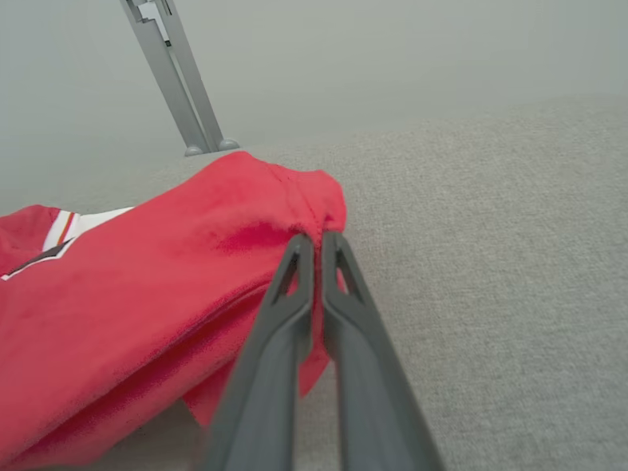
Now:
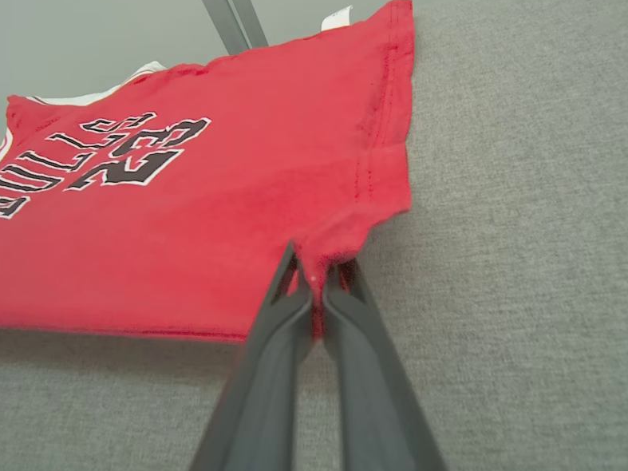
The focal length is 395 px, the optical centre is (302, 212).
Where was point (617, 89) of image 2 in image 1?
[496, 238]
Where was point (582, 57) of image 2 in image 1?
[472, 204]
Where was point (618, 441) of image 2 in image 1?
out of view
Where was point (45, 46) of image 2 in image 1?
out of view
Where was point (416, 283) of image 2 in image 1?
[322, 418]
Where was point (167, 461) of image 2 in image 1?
out of view
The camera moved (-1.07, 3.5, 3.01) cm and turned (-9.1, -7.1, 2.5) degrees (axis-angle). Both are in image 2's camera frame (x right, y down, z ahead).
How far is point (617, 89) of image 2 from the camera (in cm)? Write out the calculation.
Same point in image 1: (496, 238)
Lens distortion: too large to triangulate
Depth ≈ 19.3 cm
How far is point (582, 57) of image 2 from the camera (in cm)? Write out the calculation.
Same point in image 1: (472, 204)
Lens distortion: small
Without the rotation = (472, 204) rotated by (9.1, 7.1, -2.5) degrees = (536, 129)
Parallax in y = 129 - 57 = 72 px
Pixels from centre = 129 - 212 = -83 px
Depth = (focal length * move down - pixels from centre * move ahead) / parallax = (395 * 3.5 - (-83) * 3.01) / 72 = (1382.5 - (-249.83)) / 72 = 1632.33 / 72 = 22.7 cm
